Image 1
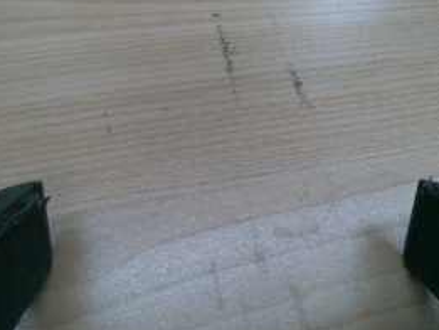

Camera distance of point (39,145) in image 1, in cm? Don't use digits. eleven centimetres
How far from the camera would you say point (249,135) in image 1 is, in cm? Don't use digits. twelve centimetres
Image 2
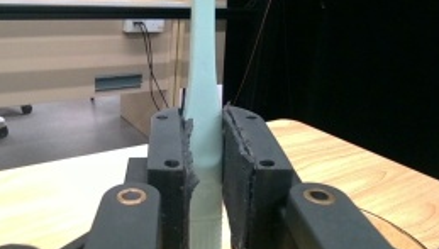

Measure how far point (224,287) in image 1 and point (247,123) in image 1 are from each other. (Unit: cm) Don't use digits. five centimetres
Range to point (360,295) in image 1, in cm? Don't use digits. ten centimetres
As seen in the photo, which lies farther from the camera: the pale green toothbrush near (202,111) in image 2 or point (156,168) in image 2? the pale green toothbrush near (202,111) in image 2
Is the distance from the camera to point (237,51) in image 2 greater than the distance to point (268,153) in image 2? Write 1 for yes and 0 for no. 1
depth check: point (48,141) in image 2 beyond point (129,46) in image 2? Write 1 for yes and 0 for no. 1
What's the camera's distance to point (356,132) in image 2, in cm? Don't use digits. one hundred forty-four centimetres
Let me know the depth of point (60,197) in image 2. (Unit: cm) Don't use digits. thirty-three centimetres
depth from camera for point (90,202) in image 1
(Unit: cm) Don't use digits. ten centimetres
